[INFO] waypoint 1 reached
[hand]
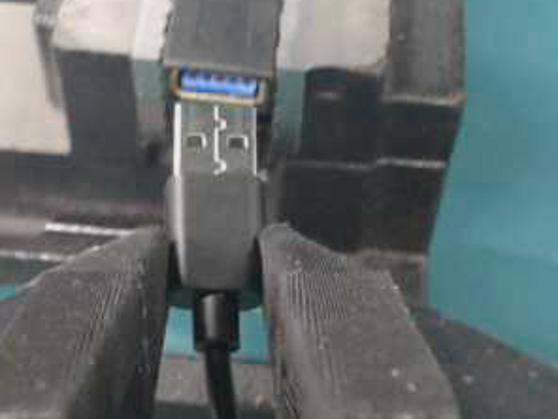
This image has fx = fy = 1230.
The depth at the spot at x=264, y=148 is 7.8 inches.
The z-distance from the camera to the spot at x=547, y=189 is 9.6 inches.
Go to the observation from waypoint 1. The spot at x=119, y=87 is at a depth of 7.4 inches.
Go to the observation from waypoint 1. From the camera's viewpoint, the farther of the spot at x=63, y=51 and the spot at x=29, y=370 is the spot at x=63, y=51.
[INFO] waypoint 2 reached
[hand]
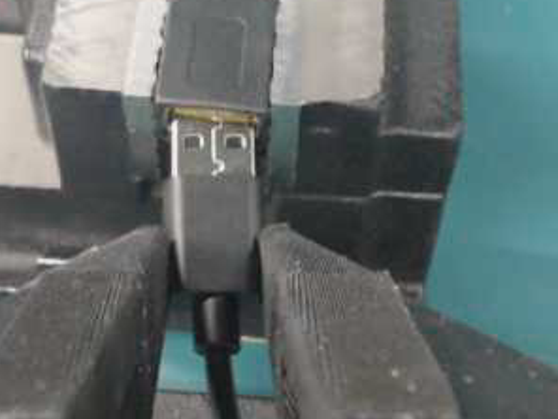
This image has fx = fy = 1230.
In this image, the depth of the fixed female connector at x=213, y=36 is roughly 7.3 inches.
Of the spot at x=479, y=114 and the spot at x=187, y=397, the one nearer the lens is the spot at x=187, y=397.
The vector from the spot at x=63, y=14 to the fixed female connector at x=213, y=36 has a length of 0.9 inches.
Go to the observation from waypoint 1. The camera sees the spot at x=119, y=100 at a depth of 7.5 inches.
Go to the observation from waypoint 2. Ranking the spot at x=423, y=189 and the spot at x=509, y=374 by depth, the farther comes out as the spot at x=423, y=189.
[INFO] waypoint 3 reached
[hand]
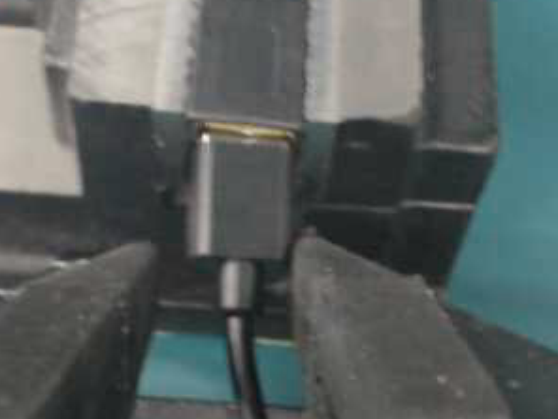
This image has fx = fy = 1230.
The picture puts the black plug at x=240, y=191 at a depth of 6.6 inches.
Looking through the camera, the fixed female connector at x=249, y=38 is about 6.8 inches away.
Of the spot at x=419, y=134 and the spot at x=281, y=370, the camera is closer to the spot at x=419, y=134.
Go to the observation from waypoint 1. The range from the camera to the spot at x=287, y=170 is 7.9 inches.
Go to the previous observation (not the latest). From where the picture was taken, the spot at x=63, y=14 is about 7.3 inches away.
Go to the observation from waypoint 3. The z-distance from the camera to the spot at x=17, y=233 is 7.7 inches.
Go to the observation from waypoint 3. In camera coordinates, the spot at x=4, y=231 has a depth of 7.7 inches.
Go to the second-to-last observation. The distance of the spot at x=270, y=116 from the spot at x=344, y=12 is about 0.9 inches.
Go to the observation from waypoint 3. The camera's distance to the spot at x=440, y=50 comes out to 7.3 inches.
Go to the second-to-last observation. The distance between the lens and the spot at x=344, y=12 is 7.6 inches.
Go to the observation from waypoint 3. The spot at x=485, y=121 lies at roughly 7.0 inches from the camera.
